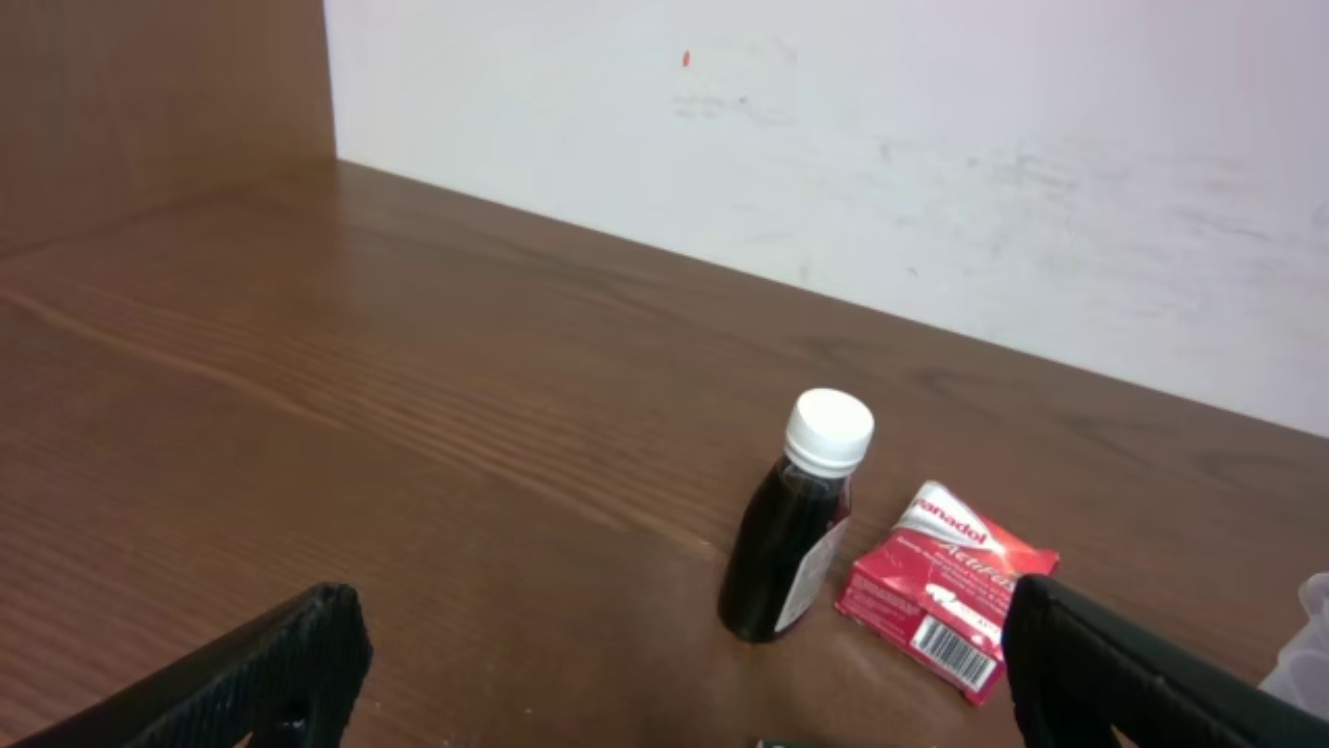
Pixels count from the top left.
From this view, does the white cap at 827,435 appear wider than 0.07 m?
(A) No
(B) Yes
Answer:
A
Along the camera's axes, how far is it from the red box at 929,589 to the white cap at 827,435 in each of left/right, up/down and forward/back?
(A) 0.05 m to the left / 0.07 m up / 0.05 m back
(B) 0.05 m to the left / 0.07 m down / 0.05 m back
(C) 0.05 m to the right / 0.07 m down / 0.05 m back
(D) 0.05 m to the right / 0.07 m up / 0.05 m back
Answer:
A
